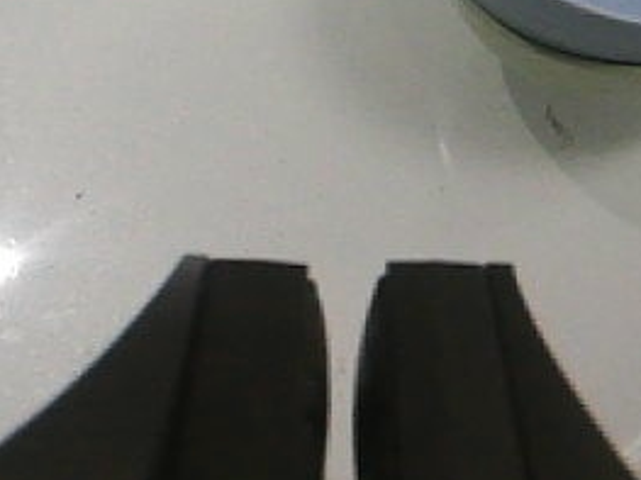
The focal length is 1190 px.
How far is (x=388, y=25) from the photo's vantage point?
0.42 m

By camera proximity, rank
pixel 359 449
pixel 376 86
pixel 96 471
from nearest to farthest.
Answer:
pixel 96 471 < pixel 359 449 < pixel 376 86

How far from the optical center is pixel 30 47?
437 millimetres

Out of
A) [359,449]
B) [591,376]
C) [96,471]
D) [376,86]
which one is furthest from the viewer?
[376,86]

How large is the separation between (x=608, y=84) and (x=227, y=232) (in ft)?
0.43

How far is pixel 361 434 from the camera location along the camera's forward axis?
0.344ft

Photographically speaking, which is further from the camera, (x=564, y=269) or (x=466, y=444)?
(x=564, y=269)

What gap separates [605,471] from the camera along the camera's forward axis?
87mm

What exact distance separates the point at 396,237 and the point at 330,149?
40mm

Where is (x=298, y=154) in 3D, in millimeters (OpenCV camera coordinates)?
(-7, -29, 405)

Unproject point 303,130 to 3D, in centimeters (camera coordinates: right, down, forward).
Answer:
(-0.6, -3.7, 40.9)

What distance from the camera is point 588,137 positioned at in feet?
1.29

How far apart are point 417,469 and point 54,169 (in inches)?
13.52

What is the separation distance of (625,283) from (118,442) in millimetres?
307

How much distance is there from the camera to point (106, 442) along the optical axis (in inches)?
3.32

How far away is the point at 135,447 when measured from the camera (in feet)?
0.28

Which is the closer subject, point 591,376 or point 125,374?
point 125,374

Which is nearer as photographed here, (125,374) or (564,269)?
(125,374)

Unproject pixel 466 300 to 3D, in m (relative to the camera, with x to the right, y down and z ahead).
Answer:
(0.013, 0.005, 0.109)

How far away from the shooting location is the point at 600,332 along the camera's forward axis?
0.37 metres

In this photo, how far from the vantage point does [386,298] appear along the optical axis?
0.11m
